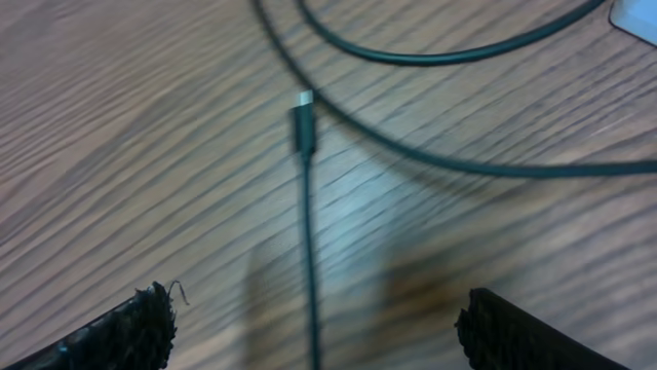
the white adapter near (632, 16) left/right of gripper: right
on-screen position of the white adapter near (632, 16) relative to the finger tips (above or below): above
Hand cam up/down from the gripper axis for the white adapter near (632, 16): up
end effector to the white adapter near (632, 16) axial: 7.5 centimeters
